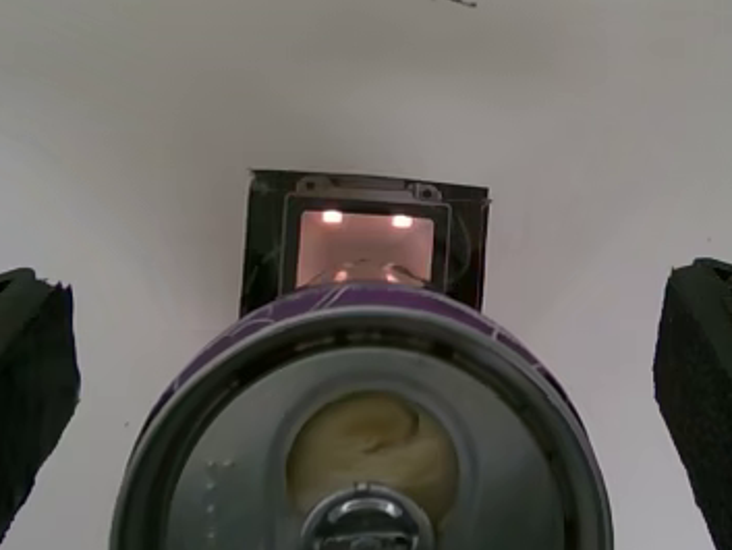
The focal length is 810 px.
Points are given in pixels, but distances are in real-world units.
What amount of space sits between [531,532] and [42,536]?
0.637 ft

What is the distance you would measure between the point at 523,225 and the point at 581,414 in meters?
0.06

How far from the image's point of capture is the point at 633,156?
239mm

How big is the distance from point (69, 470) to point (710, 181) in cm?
20.9

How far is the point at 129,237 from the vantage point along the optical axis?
0.24 m

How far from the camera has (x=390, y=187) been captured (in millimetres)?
240

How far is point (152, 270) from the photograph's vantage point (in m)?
0.24

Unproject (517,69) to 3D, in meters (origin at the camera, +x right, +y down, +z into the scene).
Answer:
(0.046, -0.062, 0.238)

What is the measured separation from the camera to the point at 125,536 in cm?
9.1

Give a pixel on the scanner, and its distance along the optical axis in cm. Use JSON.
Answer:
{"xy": [363, 243], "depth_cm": 24.1}

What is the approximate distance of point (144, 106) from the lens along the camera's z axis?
0.24 meters

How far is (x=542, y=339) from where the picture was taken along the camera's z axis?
242 millimetres

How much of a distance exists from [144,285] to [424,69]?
0.10m

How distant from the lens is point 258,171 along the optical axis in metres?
0.24

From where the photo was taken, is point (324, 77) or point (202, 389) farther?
point (324, 77)

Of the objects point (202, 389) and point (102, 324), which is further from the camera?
point (102, 324)

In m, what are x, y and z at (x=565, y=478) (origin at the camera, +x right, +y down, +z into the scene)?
(0.023, 0.023, 0.094)
